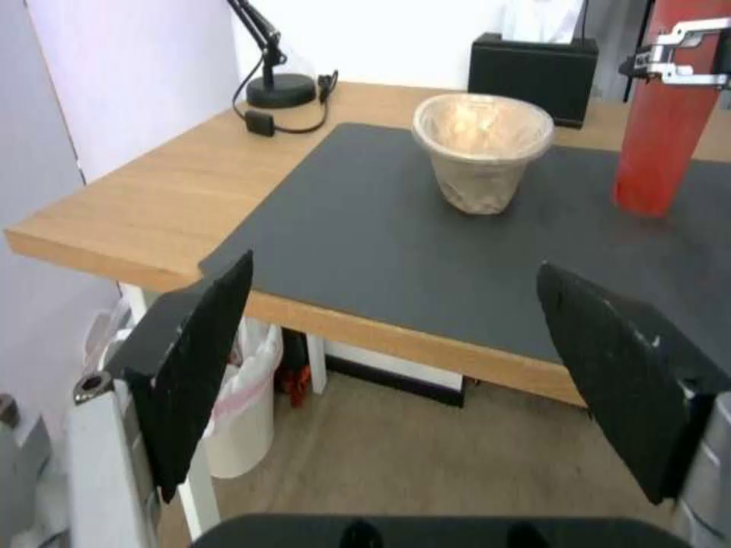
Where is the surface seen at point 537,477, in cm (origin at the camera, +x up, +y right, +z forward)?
(-42.8, 49.4, 104.4)

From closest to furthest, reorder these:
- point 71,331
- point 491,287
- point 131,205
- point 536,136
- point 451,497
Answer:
point 491,287
point 536,136
point 131,205
point 71,331
point 451,497

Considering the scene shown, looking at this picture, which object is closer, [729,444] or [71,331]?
[729,444]

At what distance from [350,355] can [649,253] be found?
40.39 inches

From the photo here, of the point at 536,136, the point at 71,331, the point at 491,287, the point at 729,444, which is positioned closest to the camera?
the point at 729,444

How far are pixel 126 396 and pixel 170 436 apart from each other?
0.013 metres

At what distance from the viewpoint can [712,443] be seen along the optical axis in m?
0.071

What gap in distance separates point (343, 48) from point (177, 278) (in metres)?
0.677

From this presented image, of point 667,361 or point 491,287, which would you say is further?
point 491,287

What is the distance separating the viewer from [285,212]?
43.9 cm

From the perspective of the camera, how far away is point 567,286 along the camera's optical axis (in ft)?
0.362

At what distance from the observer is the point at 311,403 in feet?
4.037

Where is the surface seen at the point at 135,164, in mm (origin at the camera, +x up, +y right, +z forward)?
(127, -344, 553)

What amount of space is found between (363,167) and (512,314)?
0.284 m

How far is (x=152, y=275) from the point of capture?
0.387 metres

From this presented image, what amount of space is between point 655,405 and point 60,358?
110.6cm

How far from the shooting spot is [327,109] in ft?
2.399

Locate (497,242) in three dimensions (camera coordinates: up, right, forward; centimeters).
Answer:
(2.7, 13.7, 38.0)

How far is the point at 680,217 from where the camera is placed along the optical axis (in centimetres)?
40.4

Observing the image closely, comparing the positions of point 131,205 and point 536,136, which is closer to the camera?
point 536,136

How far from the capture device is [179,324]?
9.1 centimetres

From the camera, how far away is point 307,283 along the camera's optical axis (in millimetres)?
349
